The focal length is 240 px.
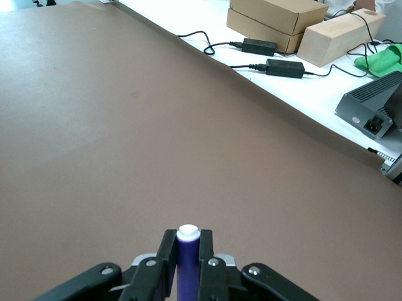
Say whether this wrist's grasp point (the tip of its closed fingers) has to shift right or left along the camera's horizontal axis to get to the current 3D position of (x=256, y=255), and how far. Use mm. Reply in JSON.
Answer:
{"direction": "right", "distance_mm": 86}

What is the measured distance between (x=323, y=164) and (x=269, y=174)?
0.114 metres

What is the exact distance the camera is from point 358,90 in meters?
0.564

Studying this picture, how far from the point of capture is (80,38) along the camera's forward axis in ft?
2.471

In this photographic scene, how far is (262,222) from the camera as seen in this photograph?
0.377 metres

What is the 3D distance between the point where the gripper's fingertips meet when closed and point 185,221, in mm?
210

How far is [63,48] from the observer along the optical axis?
70.5 cm

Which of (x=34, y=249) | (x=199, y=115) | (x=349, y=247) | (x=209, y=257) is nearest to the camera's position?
(x=209, y=257)

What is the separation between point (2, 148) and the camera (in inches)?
17.26

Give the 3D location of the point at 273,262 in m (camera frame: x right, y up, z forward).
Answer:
(0.098, -0.152, 0.336)

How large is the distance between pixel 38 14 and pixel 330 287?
114.4 centimetres

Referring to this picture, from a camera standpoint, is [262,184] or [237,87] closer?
[262,184]

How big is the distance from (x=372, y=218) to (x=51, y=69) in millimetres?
781

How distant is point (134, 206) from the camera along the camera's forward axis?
0.380m

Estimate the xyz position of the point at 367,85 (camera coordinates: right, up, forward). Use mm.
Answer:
(399, 166, 586)

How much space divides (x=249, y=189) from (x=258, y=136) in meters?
0.138

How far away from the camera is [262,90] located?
2.063ft

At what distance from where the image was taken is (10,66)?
2.040ft

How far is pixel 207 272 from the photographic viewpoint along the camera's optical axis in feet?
0.362

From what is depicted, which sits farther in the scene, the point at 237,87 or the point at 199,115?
the point at 237,87

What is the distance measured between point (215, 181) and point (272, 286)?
1.068ft

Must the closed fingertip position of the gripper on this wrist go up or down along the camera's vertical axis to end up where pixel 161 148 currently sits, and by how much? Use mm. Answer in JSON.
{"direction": "up", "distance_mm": 72}

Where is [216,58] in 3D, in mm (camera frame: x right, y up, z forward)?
(41, 293, 746)

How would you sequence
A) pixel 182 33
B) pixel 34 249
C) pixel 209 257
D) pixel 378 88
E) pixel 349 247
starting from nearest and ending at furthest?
pixel 209 257, pixel 34 249, pixel 349 247, pixel 378 88, pixel 182 33

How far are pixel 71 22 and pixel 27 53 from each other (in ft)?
0.775

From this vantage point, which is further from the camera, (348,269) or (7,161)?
(7,161)

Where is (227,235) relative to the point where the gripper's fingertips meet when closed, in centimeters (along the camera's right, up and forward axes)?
(4.7, -5.9, 19.4)
